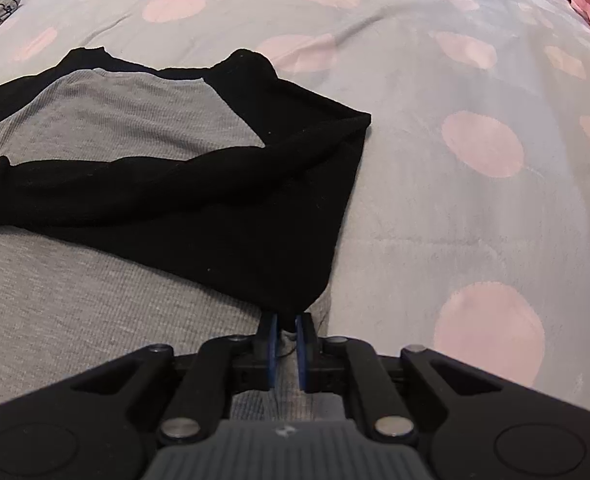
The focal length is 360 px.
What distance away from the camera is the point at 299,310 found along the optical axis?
15.7 centimetres

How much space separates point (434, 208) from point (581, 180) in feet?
0.529

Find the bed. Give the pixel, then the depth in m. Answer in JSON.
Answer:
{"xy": [392, 54], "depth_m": 0.293}

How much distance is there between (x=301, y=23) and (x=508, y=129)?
8.61 inches

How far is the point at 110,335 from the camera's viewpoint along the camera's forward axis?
167mm

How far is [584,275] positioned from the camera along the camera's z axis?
193 millimetres

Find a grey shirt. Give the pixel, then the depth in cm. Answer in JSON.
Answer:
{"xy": [115, 117], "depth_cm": 23.7}

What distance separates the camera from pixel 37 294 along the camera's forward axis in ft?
0.570

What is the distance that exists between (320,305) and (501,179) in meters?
0.167

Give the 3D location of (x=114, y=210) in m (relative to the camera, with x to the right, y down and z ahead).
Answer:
(-0.103, -0.017, 0.190)

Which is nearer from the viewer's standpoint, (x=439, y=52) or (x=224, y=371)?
(x=224, y=371)

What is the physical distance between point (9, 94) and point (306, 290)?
341mm

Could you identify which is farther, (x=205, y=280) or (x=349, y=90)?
(x=349, y=90)

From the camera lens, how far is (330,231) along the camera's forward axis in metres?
0.194

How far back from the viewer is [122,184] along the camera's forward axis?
0.194 meters

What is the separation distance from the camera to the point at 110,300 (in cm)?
17.7

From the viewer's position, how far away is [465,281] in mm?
190

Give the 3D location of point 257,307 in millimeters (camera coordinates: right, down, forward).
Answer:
(-18, 33, 177)

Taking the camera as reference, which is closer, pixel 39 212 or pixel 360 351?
pixel 360 351

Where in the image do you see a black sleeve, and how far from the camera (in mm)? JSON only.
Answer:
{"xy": [246, 219], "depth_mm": 191}
